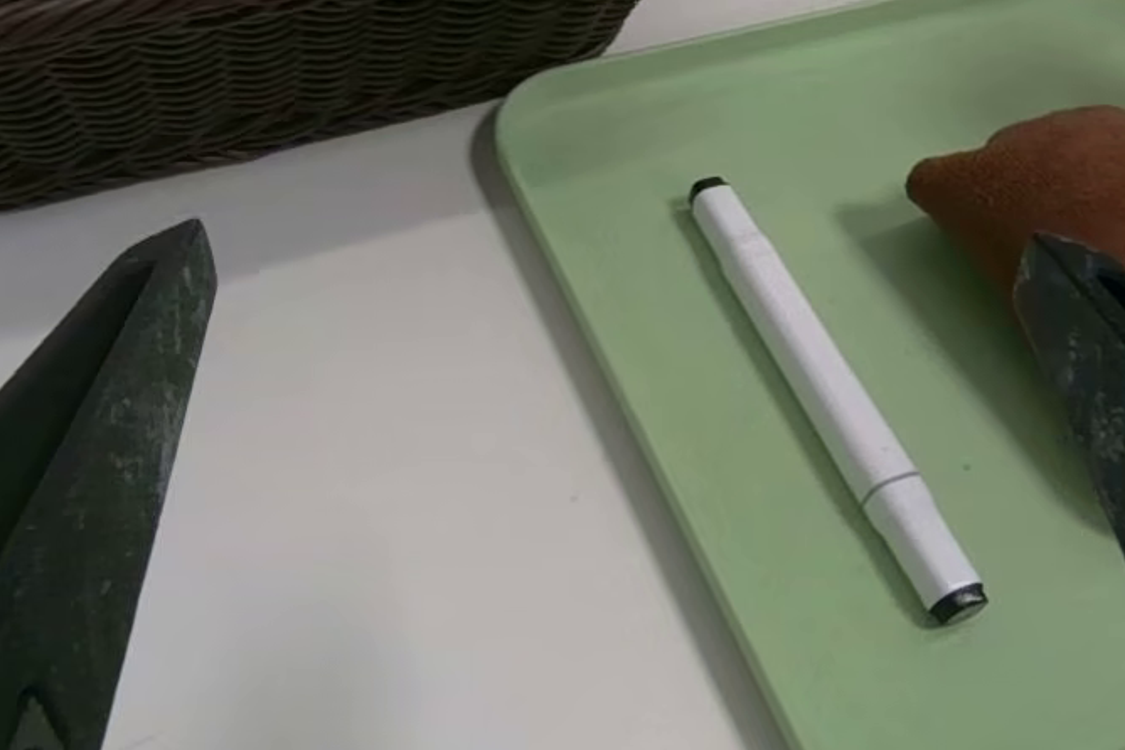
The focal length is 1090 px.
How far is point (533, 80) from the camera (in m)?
0.376
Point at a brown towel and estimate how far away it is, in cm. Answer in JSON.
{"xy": [1078, 174], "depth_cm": 30.5}
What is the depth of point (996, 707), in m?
0.265
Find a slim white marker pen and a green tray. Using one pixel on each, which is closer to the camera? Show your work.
Slim white marker pen: pixel (876, 469), depth ≈ 28.7 cm
Green tray: pixel (974, 730), depth ≈ 26.1 cm
Depths: 26.1 < 28.7
Closer: green tray
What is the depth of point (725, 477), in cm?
29.9
